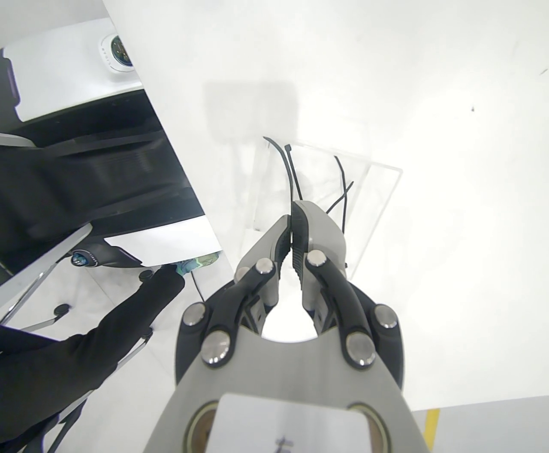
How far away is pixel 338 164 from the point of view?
0.523ft

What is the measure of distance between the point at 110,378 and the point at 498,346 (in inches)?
87.89

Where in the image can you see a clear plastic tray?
(382, 188)

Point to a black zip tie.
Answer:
(293, 173)

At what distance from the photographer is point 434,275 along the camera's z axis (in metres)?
0.20

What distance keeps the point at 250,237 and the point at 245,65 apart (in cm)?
13.8

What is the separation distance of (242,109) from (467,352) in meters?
0.39

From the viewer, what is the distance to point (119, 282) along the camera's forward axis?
3.434ft

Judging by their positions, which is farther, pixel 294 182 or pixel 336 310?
pixel 294 182

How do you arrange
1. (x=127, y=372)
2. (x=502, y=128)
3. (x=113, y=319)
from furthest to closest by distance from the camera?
(x=127, y=372)
(x=113, y=319)
(x=502, y=128)

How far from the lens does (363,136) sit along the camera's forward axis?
151 mm

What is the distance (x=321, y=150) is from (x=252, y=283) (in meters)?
0.12

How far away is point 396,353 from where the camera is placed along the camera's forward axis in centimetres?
6.0

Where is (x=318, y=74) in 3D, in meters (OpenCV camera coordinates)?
(0.019, -0.097, 0.135)

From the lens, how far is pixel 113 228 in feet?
1.75

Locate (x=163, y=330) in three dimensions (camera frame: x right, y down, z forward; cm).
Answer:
(-80.2, 74.4, 120.2)

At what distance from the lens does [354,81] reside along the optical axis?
13.7 cm

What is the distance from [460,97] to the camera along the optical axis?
14.0cm

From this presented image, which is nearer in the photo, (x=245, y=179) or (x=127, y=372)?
(x=245, y=179)
